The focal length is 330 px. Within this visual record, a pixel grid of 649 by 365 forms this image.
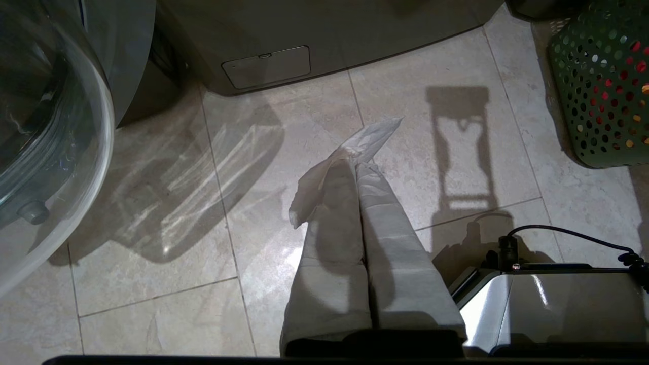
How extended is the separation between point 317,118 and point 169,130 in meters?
0.308

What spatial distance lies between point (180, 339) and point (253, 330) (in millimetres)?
139

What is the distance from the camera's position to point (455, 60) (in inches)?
28.23

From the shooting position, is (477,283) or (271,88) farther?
(271,88)

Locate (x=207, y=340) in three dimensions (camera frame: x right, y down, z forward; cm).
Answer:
(-22.4, 29.2, 62.2)

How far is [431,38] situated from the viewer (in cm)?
68.2

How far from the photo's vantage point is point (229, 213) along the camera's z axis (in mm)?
659

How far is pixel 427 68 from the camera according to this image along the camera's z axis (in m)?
0.713

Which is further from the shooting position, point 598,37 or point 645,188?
point 645,188

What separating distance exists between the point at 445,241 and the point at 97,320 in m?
0.696

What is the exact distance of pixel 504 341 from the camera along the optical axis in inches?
16.59

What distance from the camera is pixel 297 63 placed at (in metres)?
0.616

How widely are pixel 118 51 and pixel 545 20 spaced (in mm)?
845

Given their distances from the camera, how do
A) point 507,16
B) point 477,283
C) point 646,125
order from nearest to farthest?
point 477,283 < point 646,125 < point 507,16

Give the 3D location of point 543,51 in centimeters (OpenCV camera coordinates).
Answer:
(48.5, -30.0, 72.2)

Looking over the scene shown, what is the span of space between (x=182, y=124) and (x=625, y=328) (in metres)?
0.797

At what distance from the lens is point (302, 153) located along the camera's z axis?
680 mm

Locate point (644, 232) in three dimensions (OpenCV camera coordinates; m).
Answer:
(0.655, 0.094, 0.666)

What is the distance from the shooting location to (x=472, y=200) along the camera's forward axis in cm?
67.0

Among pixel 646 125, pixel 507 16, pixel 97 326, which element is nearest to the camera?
pixel 646 125

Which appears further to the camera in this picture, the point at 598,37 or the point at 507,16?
the point at 507,16

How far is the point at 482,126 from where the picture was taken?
2.278ft

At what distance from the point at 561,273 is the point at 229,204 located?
55.9 centimetres
